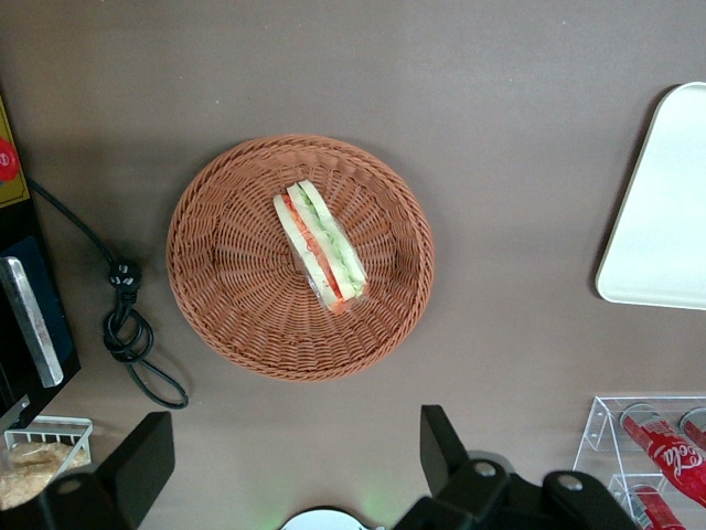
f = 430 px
If you need the longer item, which of the basket at [244, 295] or the sandwich should you not choose?
Answer: the sandwich
At the same distance, could all of the basket at [244, 295] be captured in a frame sized to just contain the sandwich?
Answer: no
